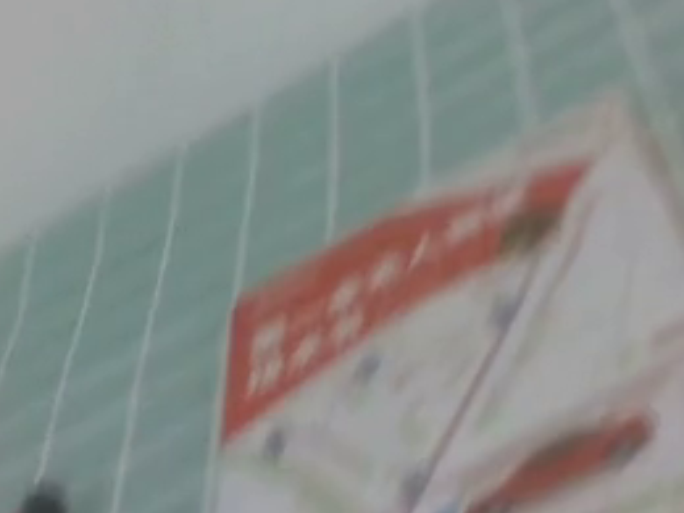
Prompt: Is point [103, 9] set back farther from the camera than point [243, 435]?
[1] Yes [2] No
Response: 1

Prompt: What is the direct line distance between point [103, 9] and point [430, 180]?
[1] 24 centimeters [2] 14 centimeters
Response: 1

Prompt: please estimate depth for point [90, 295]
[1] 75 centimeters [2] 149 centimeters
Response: 1

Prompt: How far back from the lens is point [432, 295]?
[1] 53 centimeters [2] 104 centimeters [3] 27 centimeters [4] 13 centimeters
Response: 1

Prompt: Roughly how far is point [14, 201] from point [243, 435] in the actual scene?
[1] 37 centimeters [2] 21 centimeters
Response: 1

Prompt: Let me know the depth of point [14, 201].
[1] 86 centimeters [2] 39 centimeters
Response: 1

